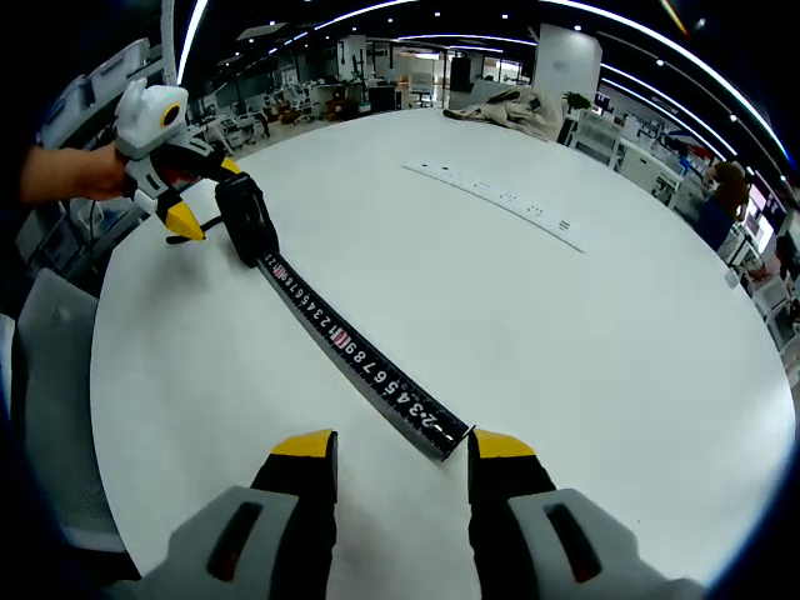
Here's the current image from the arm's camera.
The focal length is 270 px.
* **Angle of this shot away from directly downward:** 40°
